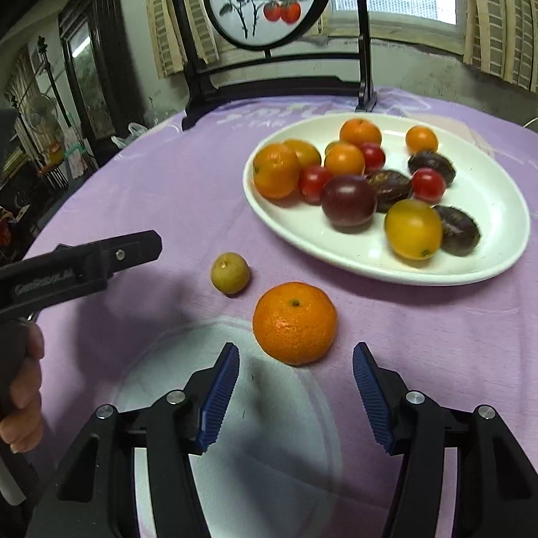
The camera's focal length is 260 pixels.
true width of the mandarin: 4.4 centimeters
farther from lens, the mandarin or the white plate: the white plate
